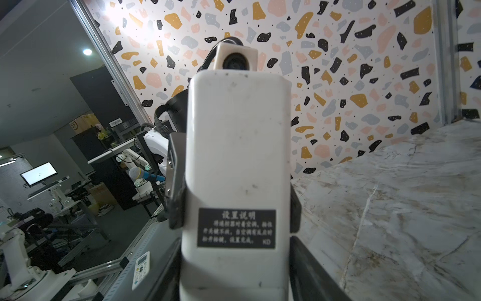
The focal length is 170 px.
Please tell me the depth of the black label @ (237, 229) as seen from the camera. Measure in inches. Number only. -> 3.1
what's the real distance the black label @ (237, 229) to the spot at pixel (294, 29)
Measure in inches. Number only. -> 26.3
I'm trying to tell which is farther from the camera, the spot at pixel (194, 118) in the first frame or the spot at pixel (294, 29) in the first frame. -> spot at pixel (294, 29) in the first frame
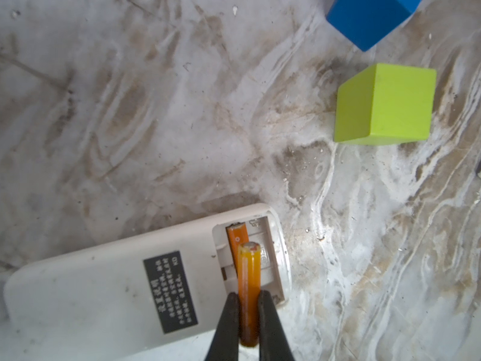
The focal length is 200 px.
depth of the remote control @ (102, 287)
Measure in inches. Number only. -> 3.7
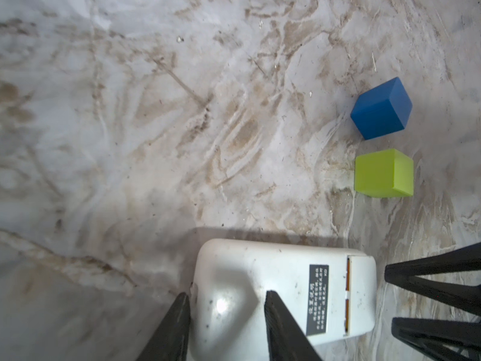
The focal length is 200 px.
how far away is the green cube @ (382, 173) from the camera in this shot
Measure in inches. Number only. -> 6.6
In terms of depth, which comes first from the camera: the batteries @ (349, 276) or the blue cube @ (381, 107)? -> batteries
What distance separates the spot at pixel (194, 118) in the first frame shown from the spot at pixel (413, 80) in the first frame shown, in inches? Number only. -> 31.9
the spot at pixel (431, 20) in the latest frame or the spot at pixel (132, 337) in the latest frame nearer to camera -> spot at pixel (132, 337) in the latest frame
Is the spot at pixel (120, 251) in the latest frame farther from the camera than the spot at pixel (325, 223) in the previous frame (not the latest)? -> nope
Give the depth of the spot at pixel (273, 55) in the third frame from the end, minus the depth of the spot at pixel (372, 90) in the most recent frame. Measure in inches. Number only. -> 16.0
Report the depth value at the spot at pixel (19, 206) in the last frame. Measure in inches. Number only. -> 2.8
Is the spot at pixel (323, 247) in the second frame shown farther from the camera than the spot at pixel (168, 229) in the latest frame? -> yep
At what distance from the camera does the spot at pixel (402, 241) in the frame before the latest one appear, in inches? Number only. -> 5.0
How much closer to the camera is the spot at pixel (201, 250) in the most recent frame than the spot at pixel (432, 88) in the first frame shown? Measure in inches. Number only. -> 18.5
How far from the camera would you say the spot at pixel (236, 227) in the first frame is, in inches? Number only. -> 3.1
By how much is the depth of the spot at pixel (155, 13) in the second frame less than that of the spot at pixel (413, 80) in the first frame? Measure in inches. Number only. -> 18.2
